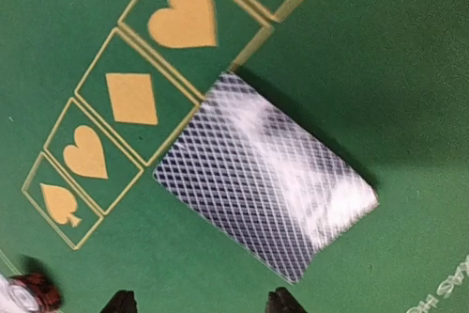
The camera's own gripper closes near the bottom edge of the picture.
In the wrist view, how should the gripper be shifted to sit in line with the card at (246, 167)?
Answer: 2.1 cm right; 1.7 cm up
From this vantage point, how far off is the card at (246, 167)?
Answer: About 13.9 cm
